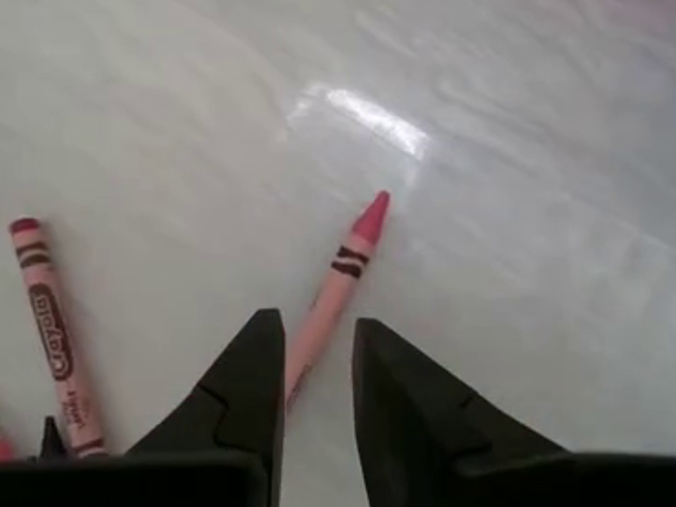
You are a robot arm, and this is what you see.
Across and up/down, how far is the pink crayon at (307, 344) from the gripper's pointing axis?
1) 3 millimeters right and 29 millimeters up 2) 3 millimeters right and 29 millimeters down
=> 2)
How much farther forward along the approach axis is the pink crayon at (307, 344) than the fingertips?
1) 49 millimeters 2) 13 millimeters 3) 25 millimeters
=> 1)
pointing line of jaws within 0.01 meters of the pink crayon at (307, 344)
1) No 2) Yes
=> 1)
